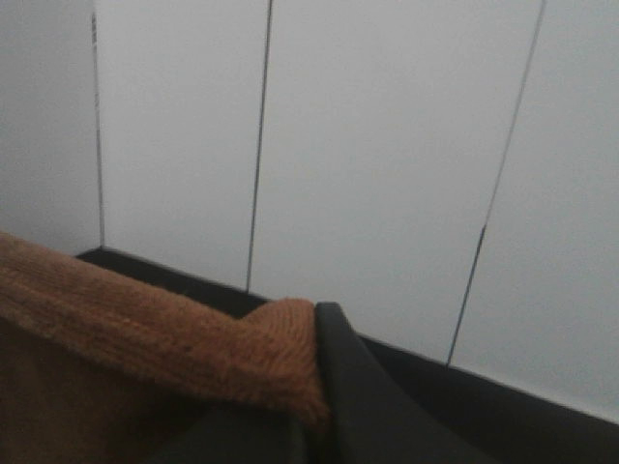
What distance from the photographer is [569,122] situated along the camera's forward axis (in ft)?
1.95

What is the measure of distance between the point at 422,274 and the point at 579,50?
0.35 meters

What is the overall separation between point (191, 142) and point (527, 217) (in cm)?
50.7

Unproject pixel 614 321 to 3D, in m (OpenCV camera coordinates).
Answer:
(0.397, 0.138, 0.637)

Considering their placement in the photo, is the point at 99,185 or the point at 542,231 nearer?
the point at 542,231

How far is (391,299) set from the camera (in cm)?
74.7

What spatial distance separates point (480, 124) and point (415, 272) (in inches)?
9.00

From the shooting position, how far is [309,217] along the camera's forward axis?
2.449 ft

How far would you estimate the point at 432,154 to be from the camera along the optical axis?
656 mm

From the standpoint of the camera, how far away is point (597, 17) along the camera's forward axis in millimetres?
550

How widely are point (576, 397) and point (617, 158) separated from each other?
34.7 cm

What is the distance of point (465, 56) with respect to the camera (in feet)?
2.00

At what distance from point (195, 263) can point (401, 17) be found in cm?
53.0

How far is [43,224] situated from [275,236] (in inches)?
16.39

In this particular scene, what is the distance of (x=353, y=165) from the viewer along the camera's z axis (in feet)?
2.28

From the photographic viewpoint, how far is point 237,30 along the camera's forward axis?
677mm

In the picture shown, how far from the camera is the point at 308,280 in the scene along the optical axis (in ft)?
2.60

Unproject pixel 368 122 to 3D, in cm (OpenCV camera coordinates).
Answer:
(8.1, -12.9, 66.8)

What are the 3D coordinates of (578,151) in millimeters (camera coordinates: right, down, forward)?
(331, -79, 600)

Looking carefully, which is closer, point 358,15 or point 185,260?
point 358,15

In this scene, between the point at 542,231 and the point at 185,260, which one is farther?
the point at 185,260
